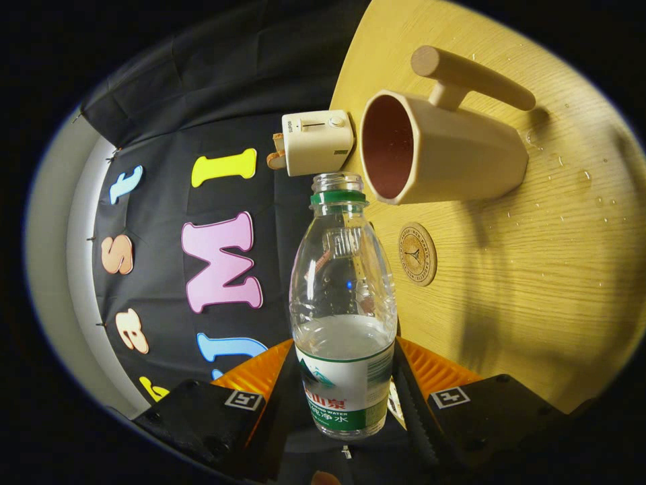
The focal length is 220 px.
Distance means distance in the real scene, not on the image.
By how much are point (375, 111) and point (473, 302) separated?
0.218 m

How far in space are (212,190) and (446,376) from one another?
91.0cm

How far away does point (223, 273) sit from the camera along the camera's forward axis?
69.0cm

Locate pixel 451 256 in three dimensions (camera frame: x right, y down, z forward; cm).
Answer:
(14.2, 1.8, 21.6)

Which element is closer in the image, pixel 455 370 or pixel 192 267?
pixel 455 370

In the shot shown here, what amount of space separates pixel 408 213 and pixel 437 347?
0.225 meters

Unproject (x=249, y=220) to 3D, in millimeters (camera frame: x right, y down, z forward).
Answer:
(-255, -88, 737)

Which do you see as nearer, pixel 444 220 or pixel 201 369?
pixel 444 220

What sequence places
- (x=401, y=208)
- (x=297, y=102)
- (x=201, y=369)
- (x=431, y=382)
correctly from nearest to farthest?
(x=431, y=382), (x=401, y=208), (x=201, y=369), (x=297, y=102)

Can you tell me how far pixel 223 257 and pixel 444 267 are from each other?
0.680 m

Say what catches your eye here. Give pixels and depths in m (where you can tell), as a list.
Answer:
- dark printed emblem [417,254]: 0.277 m
- small cream box-shaped toaster [316,141]: 0.423 m
- light wooden table [552,269]
- clear plastic bottle [343,296]
- green neck ring [338,197]

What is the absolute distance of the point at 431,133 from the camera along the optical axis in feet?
0.259

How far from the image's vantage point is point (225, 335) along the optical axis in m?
0.640

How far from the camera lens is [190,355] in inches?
24.36

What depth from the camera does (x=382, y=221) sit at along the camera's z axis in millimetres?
386

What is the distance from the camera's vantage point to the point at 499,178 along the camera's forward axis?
0.103 meters

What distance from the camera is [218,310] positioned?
661mm

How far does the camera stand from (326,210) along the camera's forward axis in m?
0.110
